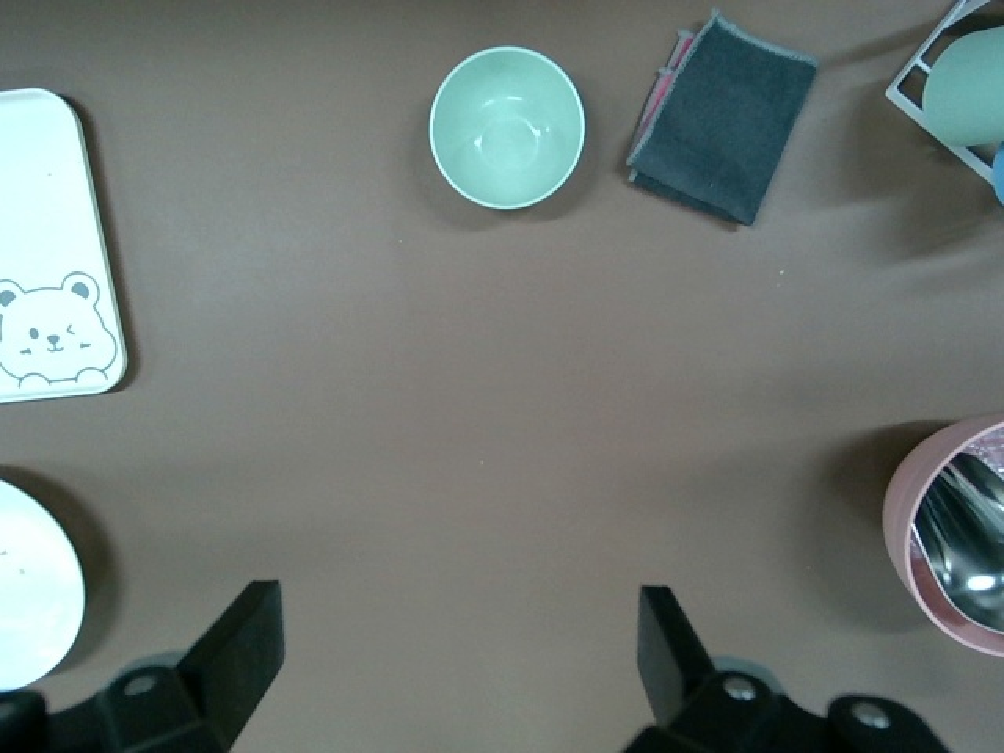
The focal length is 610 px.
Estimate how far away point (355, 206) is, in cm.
53.5
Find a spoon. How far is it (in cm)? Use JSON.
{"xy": [960, 516], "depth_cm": 50.6}
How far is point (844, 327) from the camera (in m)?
0.536
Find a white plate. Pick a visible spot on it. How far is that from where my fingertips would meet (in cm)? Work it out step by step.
Where the fingertips would meet: pixel (466, 600), depth: about 16.4 cm
White plate: pixel (40, 565), depth: about 57.9 cm
Forward = object depth - fingertip depth = 57.9 - 16.4 = 41.5 cm
Right of the fingertips: about -43.8 cm
Down from the fingertips: about 12.0 cm
Distance = sqrt(forward^2 + right^2 + down^2) = sqrt(41.5^2 + (-43.8)^2 + 12.0^2) = 61.5 cm
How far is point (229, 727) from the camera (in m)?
0.121
